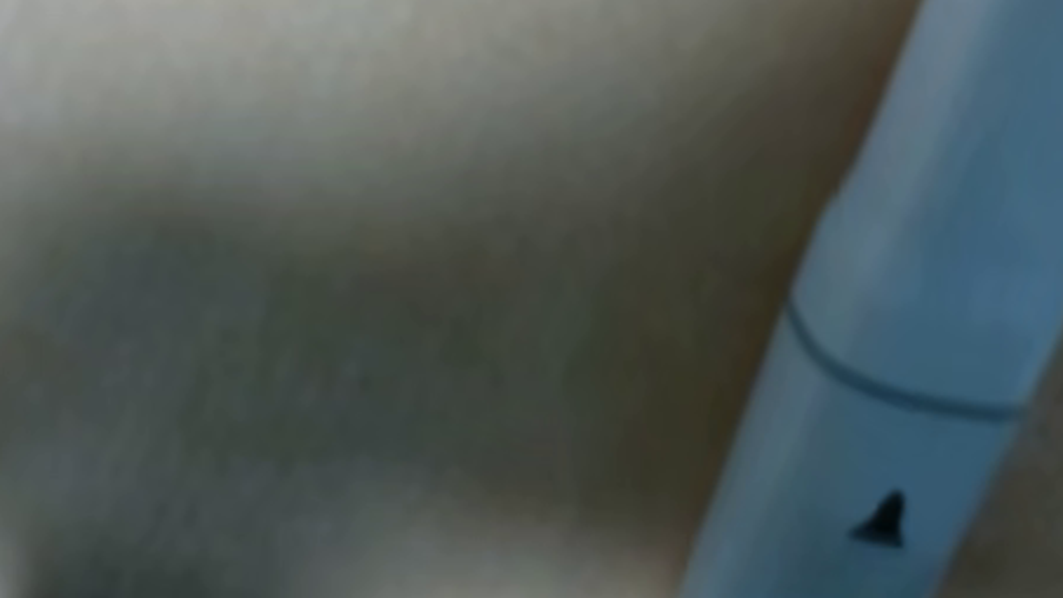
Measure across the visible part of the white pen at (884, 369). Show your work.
True size ≈ 1.7 cm
Edges: (780, 323), (1017, 428)
Size in the image = √((1017 - 780)² + (428 - 323)²) = 259 px
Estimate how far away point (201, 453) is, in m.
0.11
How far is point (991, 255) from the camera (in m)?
0.09
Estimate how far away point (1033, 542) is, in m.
0.12
